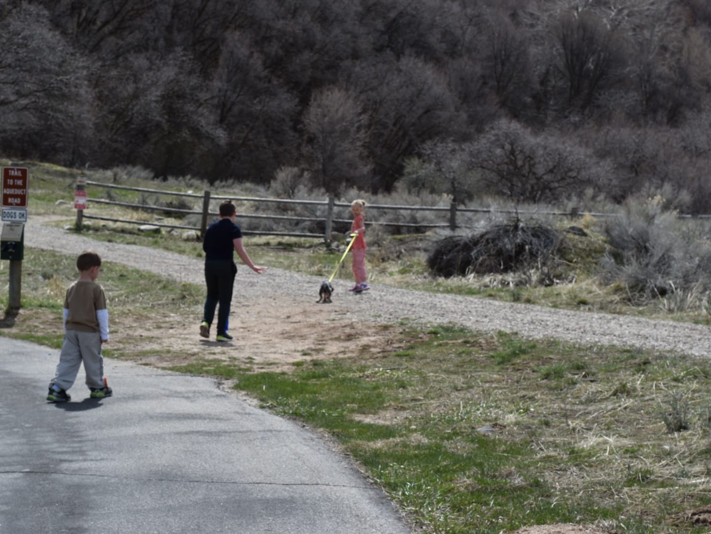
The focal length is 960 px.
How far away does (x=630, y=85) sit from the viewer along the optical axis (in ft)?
260

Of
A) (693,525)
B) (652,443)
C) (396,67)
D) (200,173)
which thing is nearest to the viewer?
(693,525)

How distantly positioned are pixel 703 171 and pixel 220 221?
3623 cm

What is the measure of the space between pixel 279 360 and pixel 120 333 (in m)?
2.46

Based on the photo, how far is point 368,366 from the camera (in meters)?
10.7

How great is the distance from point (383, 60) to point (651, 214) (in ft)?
174

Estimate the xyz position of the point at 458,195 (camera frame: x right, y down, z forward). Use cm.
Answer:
(448, -310, 4189)

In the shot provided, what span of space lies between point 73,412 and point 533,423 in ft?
12.1

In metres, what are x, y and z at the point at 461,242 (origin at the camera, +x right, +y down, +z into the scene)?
(2.19, -0.50, 19.88)

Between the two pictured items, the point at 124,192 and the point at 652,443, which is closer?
the point at 652,443

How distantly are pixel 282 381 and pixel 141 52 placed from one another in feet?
187

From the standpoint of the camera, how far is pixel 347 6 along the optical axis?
246 feet

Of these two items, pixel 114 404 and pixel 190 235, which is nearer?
pixel 114 404

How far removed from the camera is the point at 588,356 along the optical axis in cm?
1042

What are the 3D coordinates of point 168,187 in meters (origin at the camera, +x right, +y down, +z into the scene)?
(-8.19, -3.47, 42.29)

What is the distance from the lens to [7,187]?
42.4 ft

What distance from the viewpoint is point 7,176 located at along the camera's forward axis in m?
12.9

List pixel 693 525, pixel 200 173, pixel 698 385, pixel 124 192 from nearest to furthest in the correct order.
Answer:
pixel 693 525, pixel 698 385, pixel 124 192, pixel 200 173

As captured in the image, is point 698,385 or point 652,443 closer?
point 652,443

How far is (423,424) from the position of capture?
25.8ft

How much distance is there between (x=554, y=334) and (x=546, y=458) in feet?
17.9

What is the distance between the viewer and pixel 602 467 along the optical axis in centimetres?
641

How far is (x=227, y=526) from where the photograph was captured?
507cm
